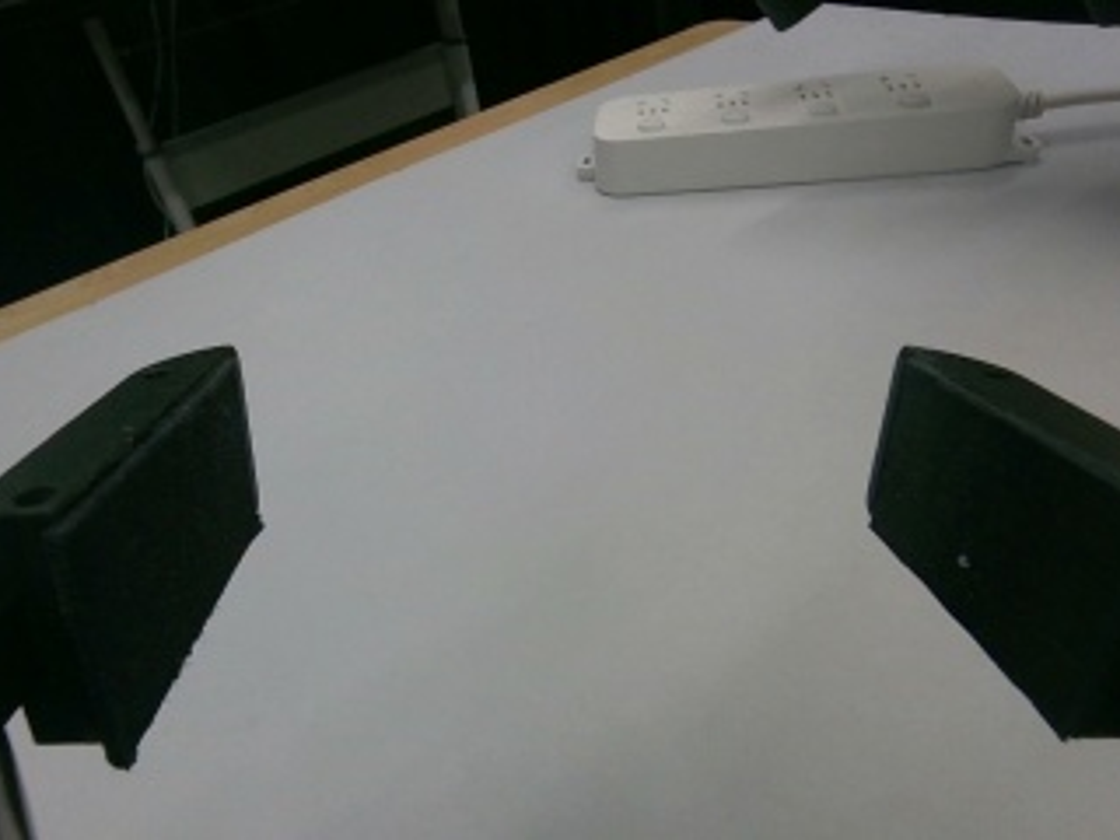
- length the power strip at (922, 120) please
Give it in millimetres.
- The longest side of the power strip at (922, 120) is approximately 197 millimetres.
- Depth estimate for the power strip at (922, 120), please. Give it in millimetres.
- From where the picture was taken, the power strip at (922, 120) is about 354 millimetres away.
